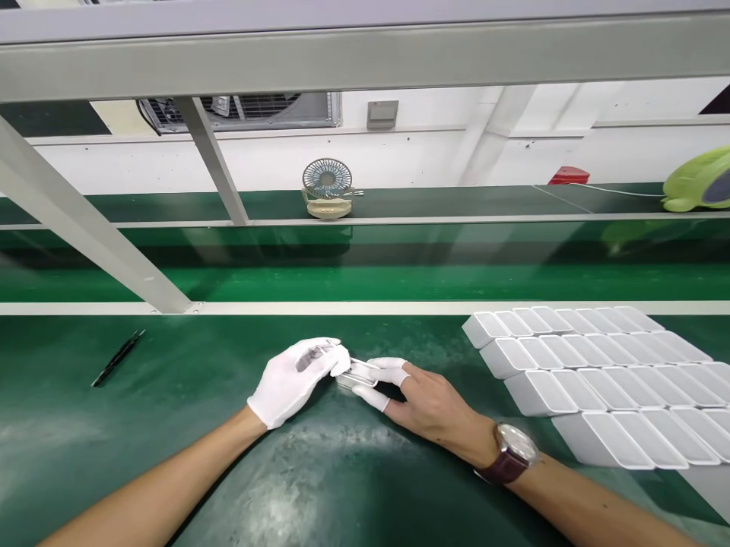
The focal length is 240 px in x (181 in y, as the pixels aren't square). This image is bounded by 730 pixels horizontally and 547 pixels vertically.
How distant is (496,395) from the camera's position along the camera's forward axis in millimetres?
360

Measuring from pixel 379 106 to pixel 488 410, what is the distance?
2186 millimetres

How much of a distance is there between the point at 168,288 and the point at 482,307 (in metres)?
0.556

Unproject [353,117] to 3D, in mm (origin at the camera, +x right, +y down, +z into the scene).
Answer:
(-94, -1475, 1721)

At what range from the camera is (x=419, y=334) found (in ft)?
1.418

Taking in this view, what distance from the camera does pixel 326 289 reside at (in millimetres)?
515

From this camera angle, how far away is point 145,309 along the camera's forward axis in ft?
1.366

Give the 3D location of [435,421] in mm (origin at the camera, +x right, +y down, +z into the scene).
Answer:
(70, 199, 253)

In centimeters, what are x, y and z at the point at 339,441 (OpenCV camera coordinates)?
(-3.2, 27.2, 28.6)

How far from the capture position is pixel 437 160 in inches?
83.06

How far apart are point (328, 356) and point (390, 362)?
79 millimetres

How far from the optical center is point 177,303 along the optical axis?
415 millimetres

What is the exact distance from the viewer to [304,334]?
1.360ft

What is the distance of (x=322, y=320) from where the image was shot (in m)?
0.443

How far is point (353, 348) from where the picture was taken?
39.5 cm
